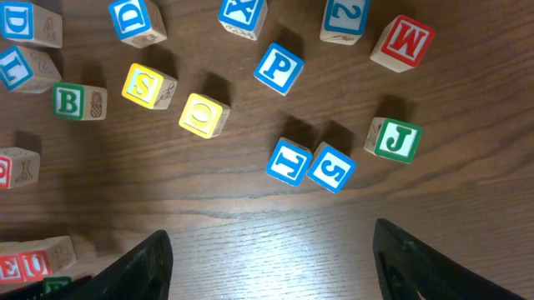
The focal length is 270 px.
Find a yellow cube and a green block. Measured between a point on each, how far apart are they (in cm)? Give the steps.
Yellow cube: at (204, 115), depth ≈ 22.2 cm
Green block: at (394, 137), depth ≈ 20.8 cm
Difference across the image ≈ 15.0 cm
Depth difference = 22.2 - 20.8 = 1.4 cm
Straight-line distance = sqrt(difference across the image^2 + depth difference^2) = sqrt(15.0^2 + 1.4^2) = 15.1 cm
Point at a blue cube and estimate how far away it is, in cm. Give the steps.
Location: (279, 70)
Opposite edges: (268, 86), (289, 53)
Size in pixels = sqrt((289 - 268)^2 + (86 - 53)^2) = 39 px
Real size ≈ 3.0 cm
Depth = focal length * real size / size in pixels = 270 * 3.0 / 39 = 20.8 cm
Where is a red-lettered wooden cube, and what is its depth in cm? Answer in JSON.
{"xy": [406, 37], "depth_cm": 19.8}
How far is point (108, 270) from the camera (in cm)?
6.8
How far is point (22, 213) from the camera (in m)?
0.29
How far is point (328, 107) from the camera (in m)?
0.24
